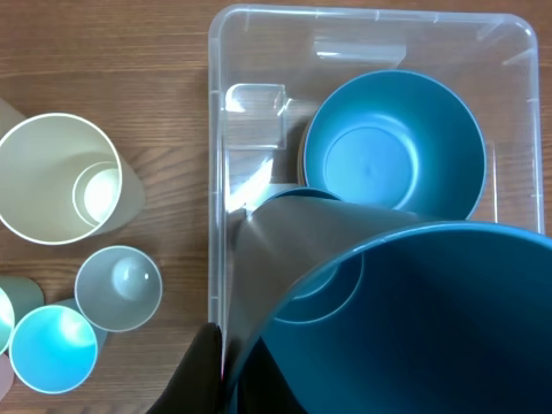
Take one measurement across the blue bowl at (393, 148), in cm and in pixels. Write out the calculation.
True size ≈ 16.5 cm
Opposite edges: (309, 124), (485, 155)
Size in pixels = √((485 - 309)² + (155 - 124)²) = 179 px
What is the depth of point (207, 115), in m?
0.428
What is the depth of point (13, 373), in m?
0.400
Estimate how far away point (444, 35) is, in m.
0.322
